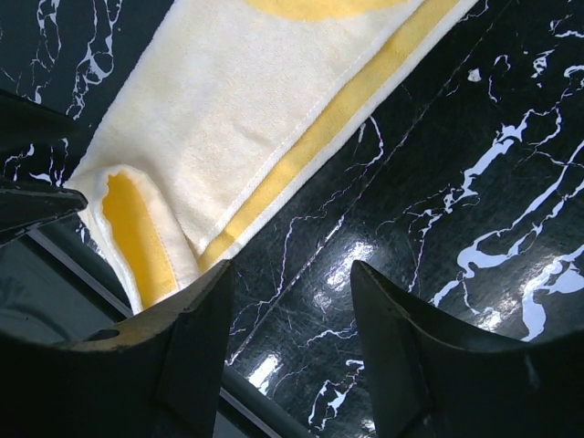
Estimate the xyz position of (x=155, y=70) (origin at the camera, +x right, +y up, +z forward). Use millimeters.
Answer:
(-91, 99, 231)

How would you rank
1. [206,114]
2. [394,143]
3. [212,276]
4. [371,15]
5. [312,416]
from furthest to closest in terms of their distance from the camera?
[312,416], [206,114], [394,143], [371,15], [212,276]

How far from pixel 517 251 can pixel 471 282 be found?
3.1 cm

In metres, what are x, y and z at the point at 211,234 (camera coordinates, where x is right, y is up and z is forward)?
(-0.057, -0.008, 0.243)

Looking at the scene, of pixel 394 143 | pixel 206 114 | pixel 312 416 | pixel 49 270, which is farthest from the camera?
pixel 49 270

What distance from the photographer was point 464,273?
211 millimetres

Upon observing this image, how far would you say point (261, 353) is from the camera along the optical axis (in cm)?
26.7

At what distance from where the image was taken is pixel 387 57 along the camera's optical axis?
19.1 centimetres

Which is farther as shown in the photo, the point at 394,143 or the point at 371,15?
the point at 394,143

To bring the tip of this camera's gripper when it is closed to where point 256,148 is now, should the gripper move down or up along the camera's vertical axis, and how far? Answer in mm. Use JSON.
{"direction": "up", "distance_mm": 66}

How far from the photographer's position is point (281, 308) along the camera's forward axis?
0.253 m

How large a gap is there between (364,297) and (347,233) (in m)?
0.107

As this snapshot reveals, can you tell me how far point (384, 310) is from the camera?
0.094 meters

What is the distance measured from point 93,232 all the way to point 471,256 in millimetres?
249

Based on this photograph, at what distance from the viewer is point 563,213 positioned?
0.189 metres

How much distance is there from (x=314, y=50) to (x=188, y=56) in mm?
82

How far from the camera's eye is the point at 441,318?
8.6cm

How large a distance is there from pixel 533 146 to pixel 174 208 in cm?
21.9

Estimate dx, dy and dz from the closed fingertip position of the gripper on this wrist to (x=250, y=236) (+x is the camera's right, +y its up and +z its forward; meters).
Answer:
(-0.029, 0.010, 0.092)

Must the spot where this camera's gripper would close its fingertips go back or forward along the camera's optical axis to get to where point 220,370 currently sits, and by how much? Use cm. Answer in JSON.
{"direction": "back", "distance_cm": 2.8}

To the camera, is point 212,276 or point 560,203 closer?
point 212,276

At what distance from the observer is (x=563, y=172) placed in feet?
0.606

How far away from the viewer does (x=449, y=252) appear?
0.211 meters

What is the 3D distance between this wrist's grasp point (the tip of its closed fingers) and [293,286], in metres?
0.100

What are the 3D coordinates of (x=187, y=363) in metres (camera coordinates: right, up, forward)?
(-0.026, -0.034, 0.085)

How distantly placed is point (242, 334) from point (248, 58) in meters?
0.191
